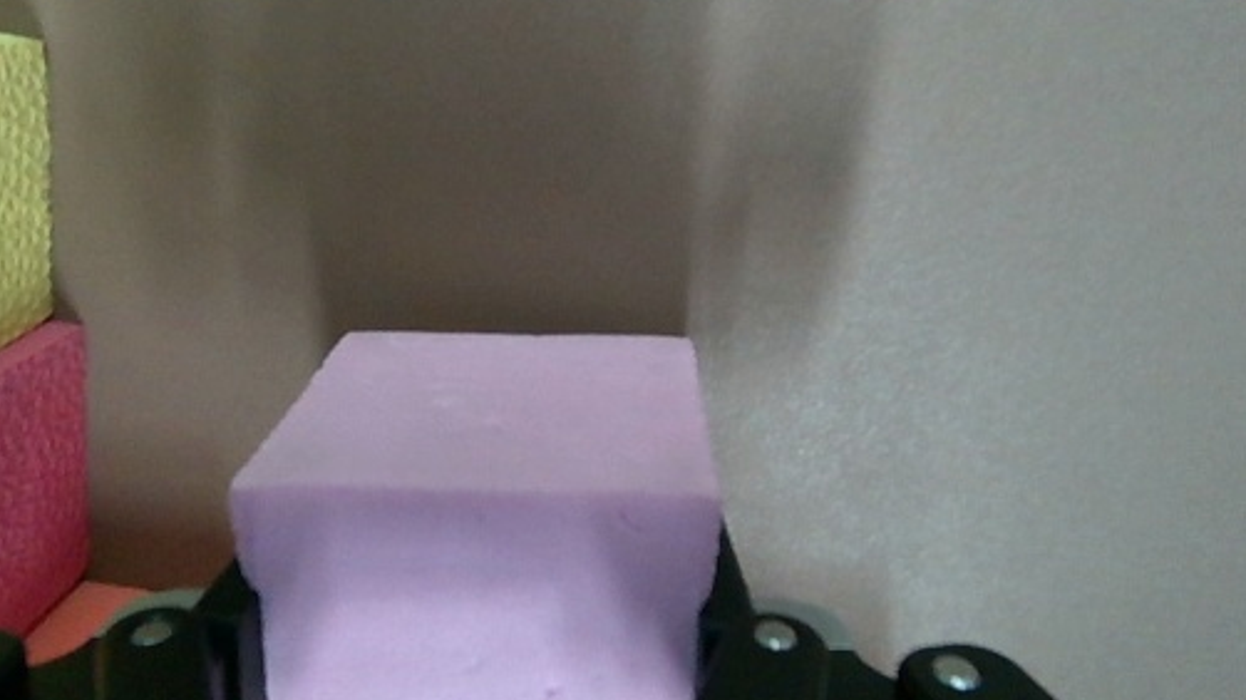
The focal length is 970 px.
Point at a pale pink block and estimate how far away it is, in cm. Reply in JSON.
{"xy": [477, 517], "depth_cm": 12.0}
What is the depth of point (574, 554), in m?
0.121
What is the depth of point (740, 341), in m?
0.180
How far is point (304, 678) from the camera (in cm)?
12.5
